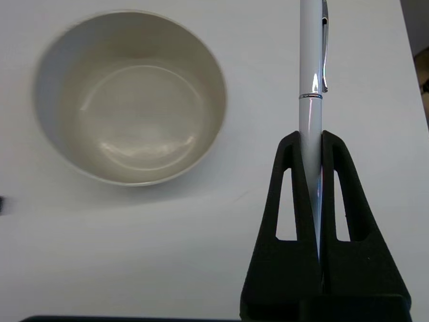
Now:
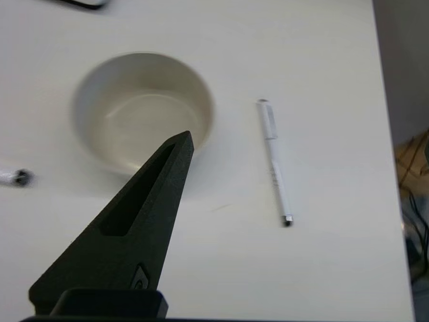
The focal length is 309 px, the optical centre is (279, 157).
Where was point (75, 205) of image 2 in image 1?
[71, 224]
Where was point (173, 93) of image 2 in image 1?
[160, 61]
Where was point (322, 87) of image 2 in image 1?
[333, 28]
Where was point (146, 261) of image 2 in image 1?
on the gripper
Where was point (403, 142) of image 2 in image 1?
hidden
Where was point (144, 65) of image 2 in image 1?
[118, 29]
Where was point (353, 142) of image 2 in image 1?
[376, 92]
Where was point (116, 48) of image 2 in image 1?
[67, 5]
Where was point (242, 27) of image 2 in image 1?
out of view
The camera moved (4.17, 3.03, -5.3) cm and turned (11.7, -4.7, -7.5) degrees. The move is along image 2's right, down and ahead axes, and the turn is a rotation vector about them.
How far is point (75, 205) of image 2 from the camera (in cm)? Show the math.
In image 1: (71, 224)
Lens distortion: small
With the camera's turn undone = (71, 224) rotated by (-11.7, 4.7, 7.5) degrees = (85, 261)
Parallax in y = 261 − 205 = 56 px
Pixels from centre = 261 − 157 = 104 px
Depth = (focal length × move down − pixels from centre × move ahead) ÷ parallax = (309 × 3.03 − 104 × (-5.3)) ÷ 56 = (936.27 − (-551.2)) ÷ 56 = 1487.47 ÷ 56 = 26.6 cm
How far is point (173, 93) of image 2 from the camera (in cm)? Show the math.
In image 1: (160, 61)
Lens distortion: small
With the camera's turn undone = (160, 61) rotated by (-11.7, 4.7, 7.5) degrees = (201, 116)
Parallax in x = 201 − 173 = 28 px
Pixels from centre = 201 − 279 = -78 px
Depth = (focal length × move right − pixels from centre × move ahead) ÷ parallax = (309 × 4.17 − (-78) × (-5.3)) ÷ 28 = (1288.53 − 413.4) ÷ 28 = 875.13 ÷ 28 = 31.3 cm
